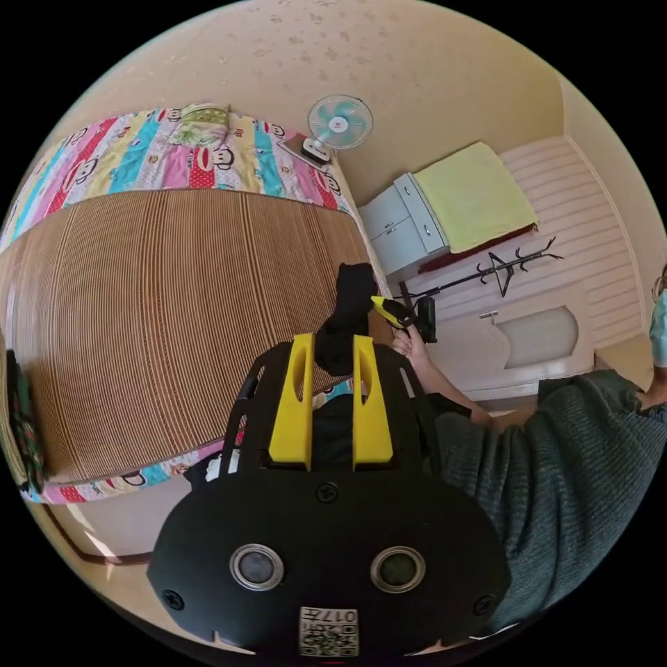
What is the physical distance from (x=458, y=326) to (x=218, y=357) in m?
2.54

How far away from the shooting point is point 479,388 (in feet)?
7.09

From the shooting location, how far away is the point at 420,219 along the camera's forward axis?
172.9 cm

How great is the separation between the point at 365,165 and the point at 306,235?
4.957ft

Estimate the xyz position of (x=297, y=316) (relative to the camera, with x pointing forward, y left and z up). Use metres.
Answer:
(0.712, 0.151, 0.086)

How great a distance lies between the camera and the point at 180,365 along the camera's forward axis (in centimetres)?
42.6

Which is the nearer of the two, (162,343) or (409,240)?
(162,343)

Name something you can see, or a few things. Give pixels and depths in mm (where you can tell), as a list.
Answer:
- coat rack (506, 264): 1544 mm
- shirt (344, 319)
- bright cartoon-print sheet (139, 155)
- cabinet (396, 226): 1933 mm
- fan (338, 124)
- bed (173, 313): 439 mm

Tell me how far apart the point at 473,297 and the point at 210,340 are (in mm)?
2521

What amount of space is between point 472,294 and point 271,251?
7.429 ft

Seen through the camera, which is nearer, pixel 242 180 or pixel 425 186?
pixel 242 180

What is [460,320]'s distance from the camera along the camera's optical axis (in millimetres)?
2168

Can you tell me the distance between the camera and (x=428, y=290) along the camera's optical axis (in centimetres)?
229.3

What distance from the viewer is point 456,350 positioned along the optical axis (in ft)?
7.54

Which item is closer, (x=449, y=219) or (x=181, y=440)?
(x=181, y=440)

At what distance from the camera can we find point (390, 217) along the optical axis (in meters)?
1.96

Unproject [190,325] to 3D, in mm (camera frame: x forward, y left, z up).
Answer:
(465, 424, 41)

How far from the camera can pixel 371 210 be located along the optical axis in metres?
2.09
